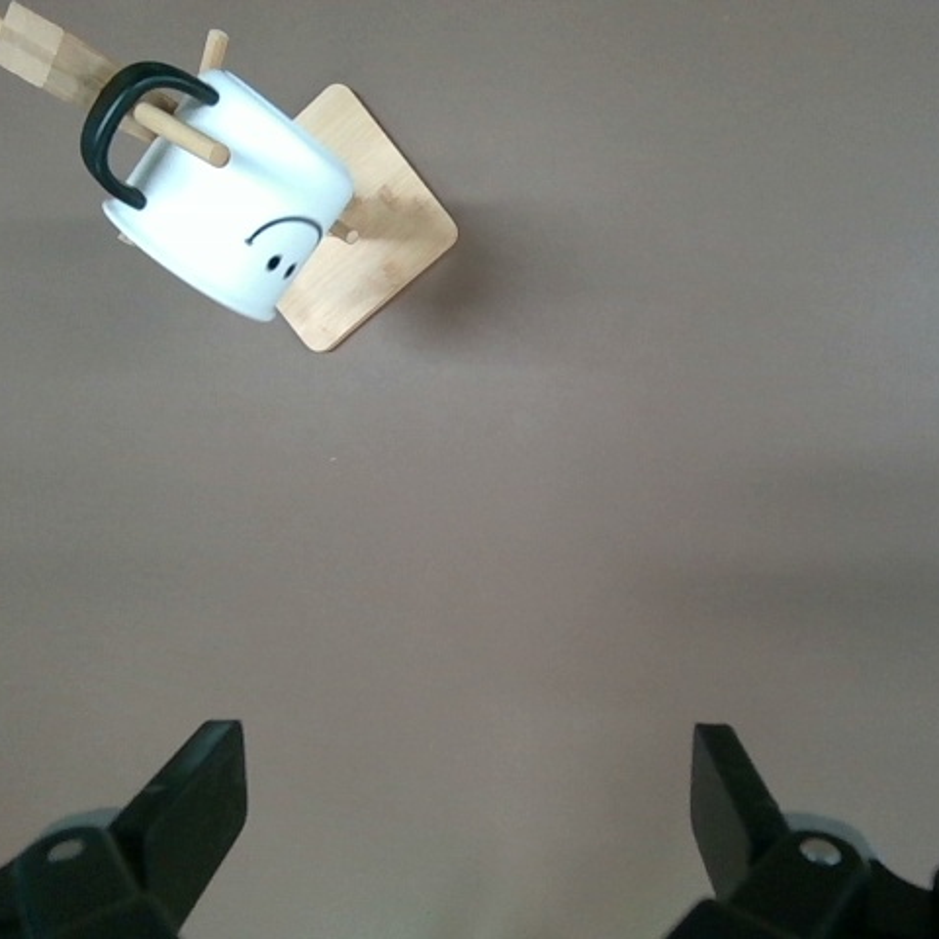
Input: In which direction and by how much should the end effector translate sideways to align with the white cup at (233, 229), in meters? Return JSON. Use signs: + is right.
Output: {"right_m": -0.120}
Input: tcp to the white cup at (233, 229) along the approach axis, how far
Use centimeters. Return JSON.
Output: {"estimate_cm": 19.5}
